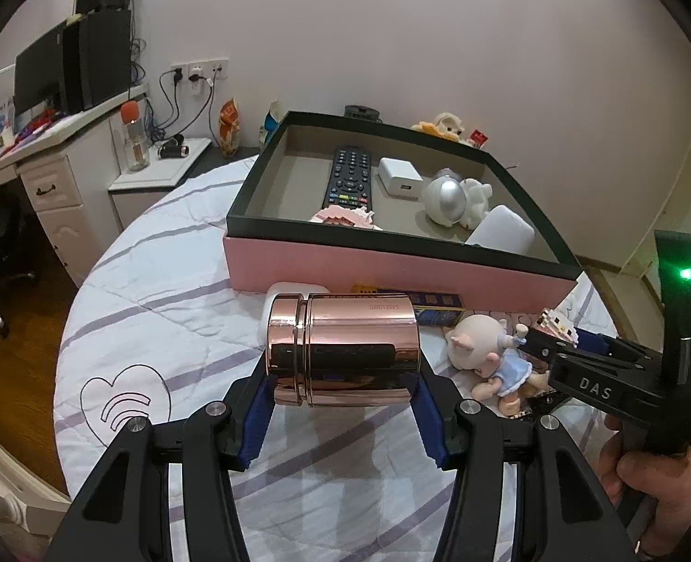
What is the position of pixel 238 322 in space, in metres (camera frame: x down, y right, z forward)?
(0.026, -0.066, 0.165)

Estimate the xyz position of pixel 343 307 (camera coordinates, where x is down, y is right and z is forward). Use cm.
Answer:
(1.0, -0.1, 10.5)

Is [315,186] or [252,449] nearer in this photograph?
[252,449]

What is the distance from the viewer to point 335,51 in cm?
78.2

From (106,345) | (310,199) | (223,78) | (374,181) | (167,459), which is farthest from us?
(223,78)

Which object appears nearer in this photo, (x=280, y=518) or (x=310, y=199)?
(x=280, y=518)

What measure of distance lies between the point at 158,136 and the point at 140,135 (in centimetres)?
24.8

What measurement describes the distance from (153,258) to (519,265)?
27.3 cm

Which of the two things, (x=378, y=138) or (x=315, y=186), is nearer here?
(x=315, y=186)

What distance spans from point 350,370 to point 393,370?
0.015 metres

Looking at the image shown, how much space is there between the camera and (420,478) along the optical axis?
0.118m

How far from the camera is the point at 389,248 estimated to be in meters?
0.161

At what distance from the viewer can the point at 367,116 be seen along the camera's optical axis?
0.872 meters

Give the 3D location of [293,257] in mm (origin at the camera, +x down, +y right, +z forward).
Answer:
(-14, -30, 161)

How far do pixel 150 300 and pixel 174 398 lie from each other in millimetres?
74

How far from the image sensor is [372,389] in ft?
0.322

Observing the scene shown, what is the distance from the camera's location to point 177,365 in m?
0.135

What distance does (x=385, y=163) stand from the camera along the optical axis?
11.73 inches

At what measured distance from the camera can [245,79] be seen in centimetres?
82.5

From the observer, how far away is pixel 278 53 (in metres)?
0.766

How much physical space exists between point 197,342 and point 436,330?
15.7cm

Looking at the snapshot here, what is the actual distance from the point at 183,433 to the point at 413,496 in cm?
11.5

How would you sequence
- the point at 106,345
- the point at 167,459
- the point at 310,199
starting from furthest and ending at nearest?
the point at 310,199, the point at 106,345, the point at 167,459
